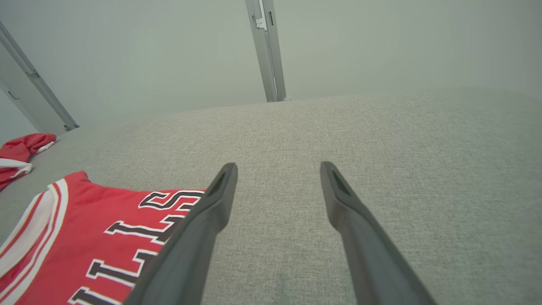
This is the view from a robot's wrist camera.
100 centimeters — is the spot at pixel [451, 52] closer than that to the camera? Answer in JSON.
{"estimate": true}
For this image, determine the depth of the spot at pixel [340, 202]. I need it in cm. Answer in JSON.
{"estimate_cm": 8.3}
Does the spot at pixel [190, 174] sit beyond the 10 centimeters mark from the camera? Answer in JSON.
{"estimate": true}
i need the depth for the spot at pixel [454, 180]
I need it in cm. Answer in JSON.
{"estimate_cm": 18.7}
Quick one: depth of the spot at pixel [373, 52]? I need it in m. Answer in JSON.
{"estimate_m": 0.556}
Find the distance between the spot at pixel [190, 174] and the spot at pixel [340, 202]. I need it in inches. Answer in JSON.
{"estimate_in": 8.2}
